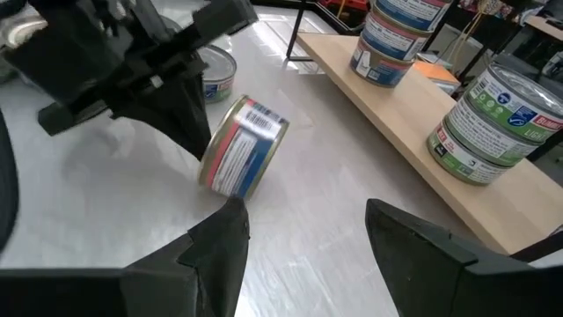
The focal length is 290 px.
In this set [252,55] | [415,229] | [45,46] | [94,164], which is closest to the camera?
[415,229]

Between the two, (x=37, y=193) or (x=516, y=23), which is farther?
(x=516, y=23)

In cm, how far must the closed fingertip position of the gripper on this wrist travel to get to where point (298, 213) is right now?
16.6

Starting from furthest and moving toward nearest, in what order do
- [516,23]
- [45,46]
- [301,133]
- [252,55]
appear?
[516,23] > [252,55] > [301,133] > [45,46]

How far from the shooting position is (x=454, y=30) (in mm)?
3171

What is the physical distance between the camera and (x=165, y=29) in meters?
0.199

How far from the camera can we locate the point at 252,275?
0.720ft

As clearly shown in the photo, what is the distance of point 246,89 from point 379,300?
0.959 ft

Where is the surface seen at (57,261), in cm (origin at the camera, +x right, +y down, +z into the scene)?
(-15.1, 6.6, 18.6)

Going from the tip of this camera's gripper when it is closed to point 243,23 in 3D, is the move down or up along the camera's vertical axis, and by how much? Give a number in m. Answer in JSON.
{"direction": "up", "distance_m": 0.103}

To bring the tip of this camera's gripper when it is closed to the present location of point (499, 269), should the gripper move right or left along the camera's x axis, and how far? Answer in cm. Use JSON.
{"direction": "right", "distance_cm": 3.2}

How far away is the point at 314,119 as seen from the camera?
0.387 m

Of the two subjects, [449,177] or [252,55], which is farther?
[252,55]

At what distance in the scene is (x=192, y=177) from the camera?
264 mm

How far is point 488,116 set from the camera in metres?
0.263

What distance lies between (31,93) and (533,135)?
46.8 centimetres

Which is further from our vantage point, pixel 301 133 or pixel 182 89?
pixel 301 133

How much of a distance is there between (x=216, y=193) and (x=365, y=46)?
11.08 inches

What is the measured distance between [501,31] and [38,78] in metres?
3.603

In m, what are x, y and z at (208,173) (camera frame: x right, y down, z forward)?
(-0.056, 0.009, 0.206)

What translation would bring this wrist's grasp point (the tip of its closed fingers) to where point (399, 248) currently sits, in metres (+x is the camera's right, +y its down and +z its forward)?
(0.022, 0.007, -0.027)

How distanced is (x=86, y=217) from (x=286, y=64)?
35.7 centimetres

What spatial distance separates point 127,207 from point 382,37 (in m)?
0.344

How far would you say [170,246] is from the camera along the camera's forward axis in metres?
0.069

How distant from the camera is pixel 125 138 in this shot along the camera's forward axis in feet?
0.887

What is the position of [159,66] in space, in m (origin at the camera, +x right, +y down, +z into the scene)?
(-0.089, -0.066, 0.199)

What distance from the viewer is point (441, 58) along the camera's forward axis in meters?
3.172
